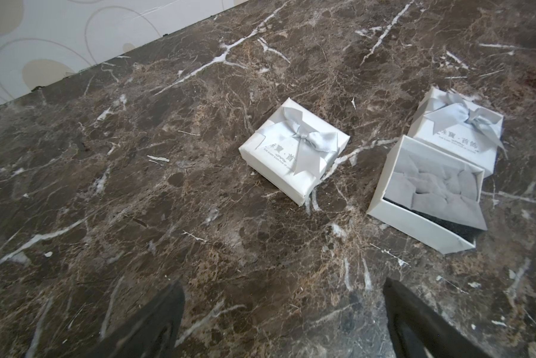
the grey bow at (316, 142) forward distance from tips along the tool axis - 10.8 cm.
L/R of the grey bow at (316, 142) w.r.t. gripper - Right.
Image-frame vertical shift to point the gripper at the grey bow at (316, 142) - Up.
